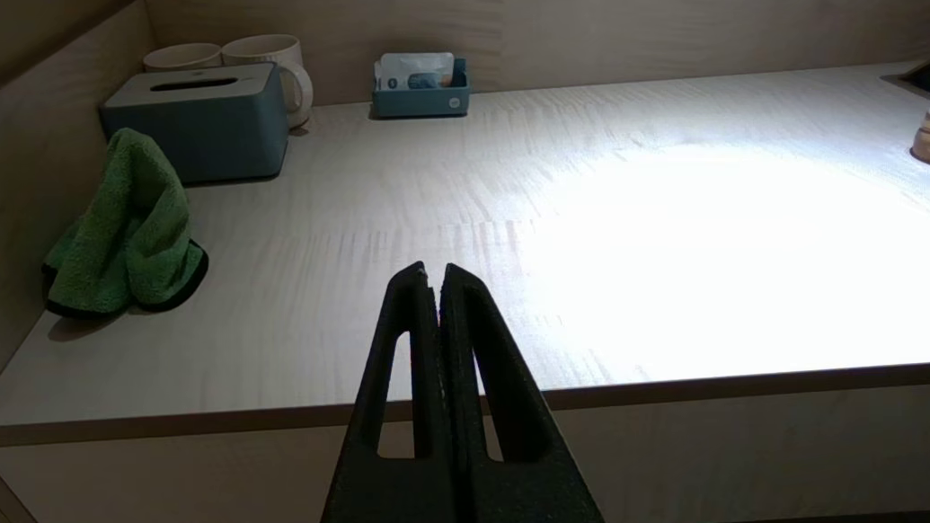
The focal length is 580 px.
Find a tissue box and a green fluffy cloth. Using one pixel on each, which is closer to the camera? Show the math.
Tissue box: at (398, 103), depth ≈ 69.7 cm
Green fluffy cloth: at (126, 259), depth ≈ 43.6 cm
Compare the depths: 43.6 < 69.7
Answer: green fluffy cloth
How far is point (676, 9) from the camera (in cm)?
70.0
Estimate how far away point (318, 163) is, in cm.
62.5
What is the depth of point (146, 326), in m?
0.432
